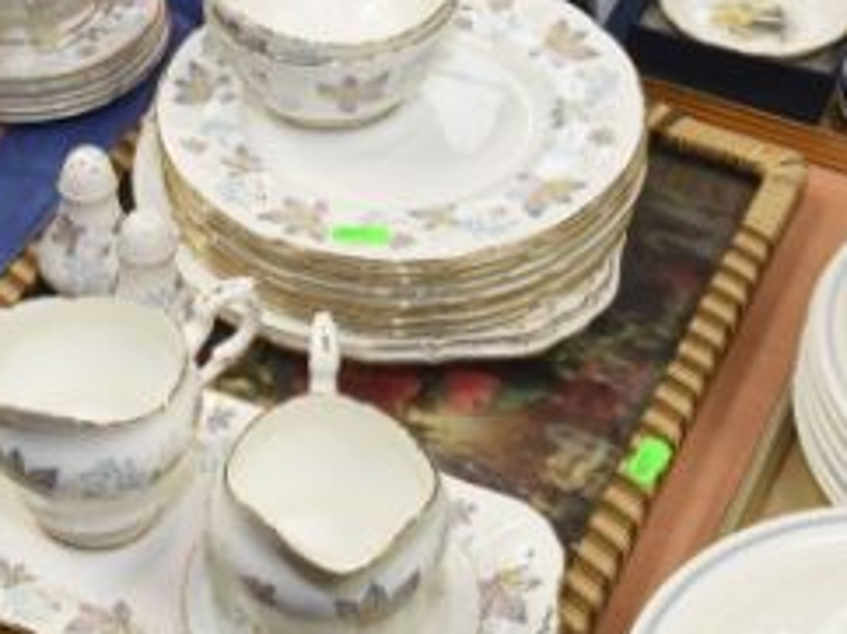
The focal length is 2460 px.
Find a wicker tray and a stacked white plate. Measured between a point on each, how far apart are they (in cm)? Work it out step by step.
Wicker tray: pixel (470, 432), depth ≈ 122.8 cm
Stacked white plate: pixel (418, 187), depth ≈ 127.5 cm
Difference across the image ≈ 12.5 cm
Depth difference = 127.5 - 122.8 = 4.7 cm
Distance = √(difference across the image² + depth difference²) = √(12.5² + 4.7²) = 13.4 cm
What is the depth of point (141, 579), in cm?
117.3
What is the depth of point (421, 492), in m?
1.093
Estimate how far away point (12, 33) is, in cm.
142.3
